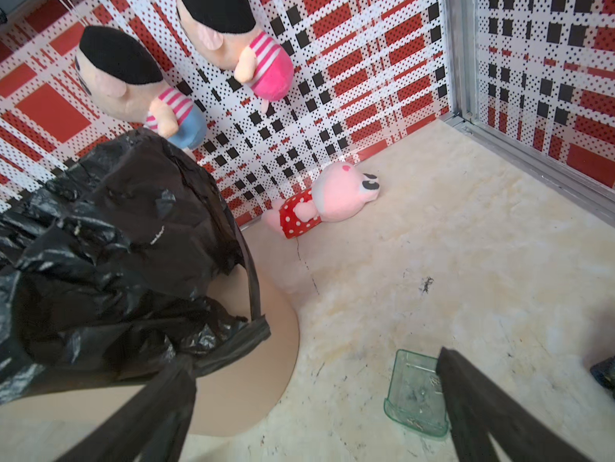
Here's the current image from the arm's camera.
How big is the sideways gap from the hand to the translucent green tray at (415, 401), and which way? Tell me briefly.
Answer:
Best guess: 10.4 cm right.
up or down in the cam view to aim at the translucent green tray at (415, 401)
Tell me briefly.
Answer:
Down, in the camera frame.
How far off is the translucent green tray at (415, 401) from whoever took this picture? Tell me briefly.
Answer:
About 26.9 cm.
